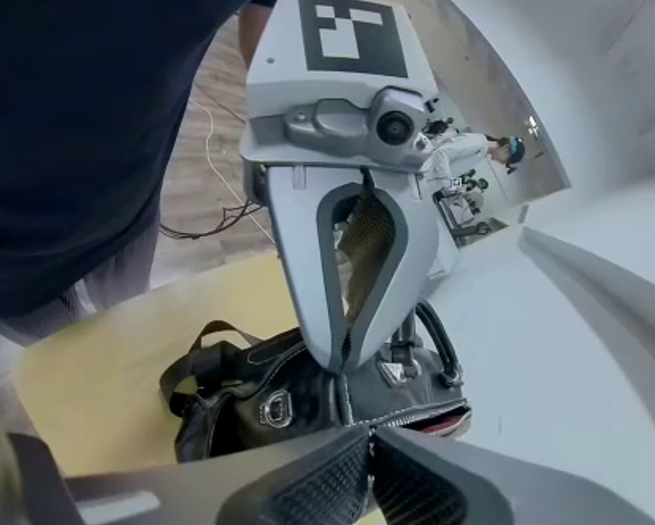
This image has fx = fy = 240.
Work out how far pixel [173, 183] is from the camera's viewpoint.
About 134.5 cm.
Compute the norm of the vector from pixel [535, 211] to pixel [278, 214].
About 230.5 cm.
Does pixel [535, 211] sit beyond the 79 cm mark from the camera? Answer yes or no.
Yes.
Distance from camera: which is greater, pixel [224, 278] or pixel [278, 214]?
Pixel [224, 278].
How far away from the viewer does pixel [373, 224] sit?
About 14.0 cm.
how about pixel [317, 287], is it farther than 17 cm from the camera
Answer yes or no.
No.
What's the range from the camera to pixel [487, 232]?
About 210.6 cm.
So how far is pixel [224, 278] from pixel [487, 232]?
About 248.0 cm.
